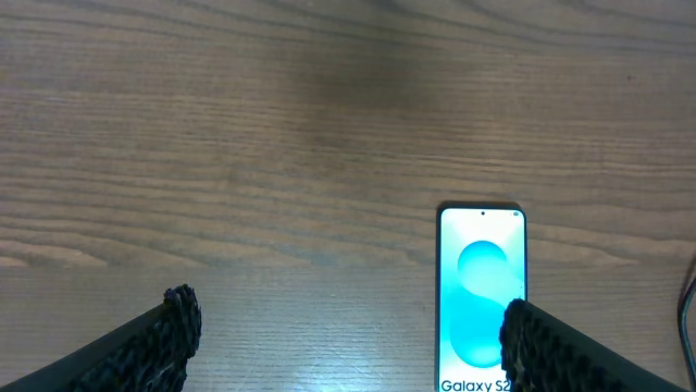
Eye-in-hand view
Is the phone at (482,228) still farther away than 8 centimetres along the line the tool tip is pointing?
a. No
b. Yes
b.

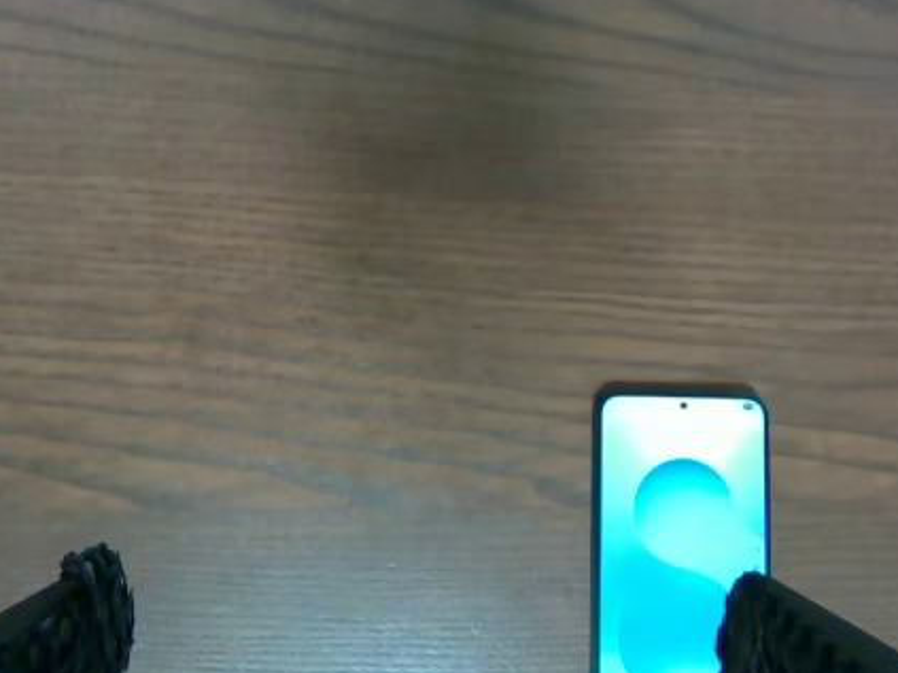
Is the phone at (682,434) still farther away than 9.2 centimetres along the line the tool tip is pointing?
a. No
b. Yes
b.

